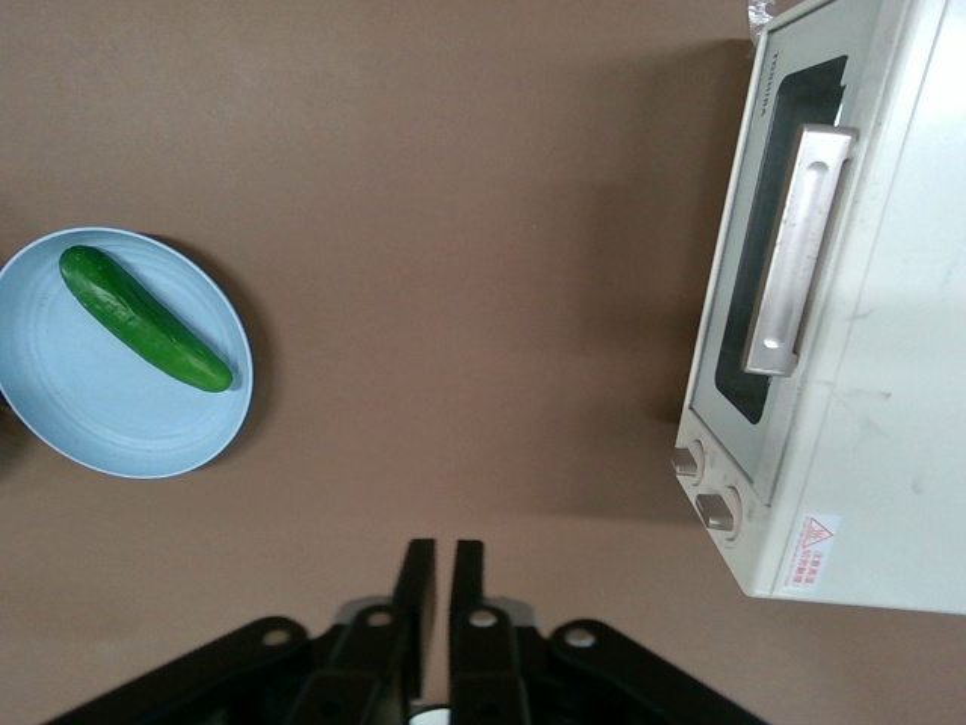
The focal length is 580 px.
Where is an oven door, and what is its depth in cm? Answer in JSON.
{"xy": [785, 257], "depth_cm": 30.9}
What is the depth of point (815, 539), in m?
0.344
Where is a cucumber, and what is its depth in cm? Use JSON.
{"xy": [144, 317], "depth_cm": 47.0}
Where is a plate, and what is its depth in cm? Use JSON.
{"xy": [83, 410], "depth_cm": 52.4}
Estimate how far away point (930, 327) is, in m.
0.301
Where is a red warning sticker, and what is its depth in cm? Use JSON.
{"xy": [815, 535], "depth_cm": 34.3}
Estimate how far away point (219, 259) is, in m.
0.491
